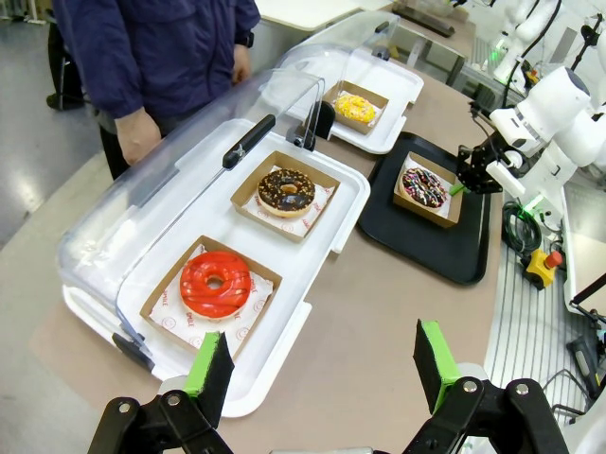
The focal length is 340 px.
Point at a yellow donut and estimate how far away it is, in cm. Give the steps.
Pixel: (352, 106)
Endpoints: (335, 102), (374, 112)
Apparent size = √((374 - 335)² + (112 - 102)²) = 40 px
True size ≈ 8.9 cm
Depth = focal length · true size / apparent size = 340 · 8.9 / 40 = 75.7 cm
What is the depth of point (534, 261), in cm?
75.5
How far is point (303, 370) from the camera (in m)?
0.423
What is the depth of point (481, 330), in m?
0.508
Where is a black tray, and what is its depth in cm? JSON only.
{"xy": [455, 251], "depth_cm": 58.5}
